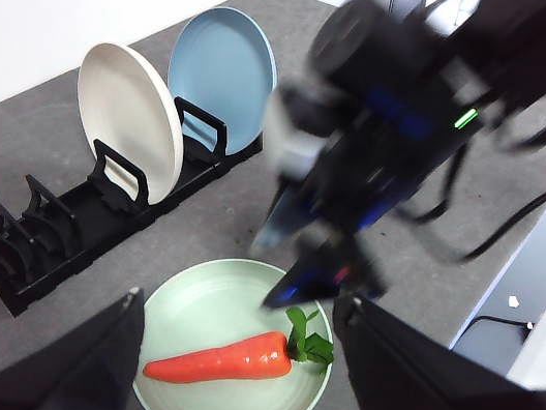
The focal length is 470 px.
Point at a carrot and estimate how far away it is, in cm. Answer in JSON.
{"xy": [262, 356], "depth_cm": 45.2}
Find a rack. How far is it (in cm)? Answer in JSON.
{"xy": [30, 253], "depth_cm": 55.1}
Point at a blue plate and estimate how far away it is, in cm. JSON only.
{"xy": [223, 71], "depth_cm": 67.4}
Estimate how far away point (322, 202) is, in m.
0.33
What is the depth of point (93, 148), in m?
0.64
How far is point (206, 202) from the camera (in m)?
0.64
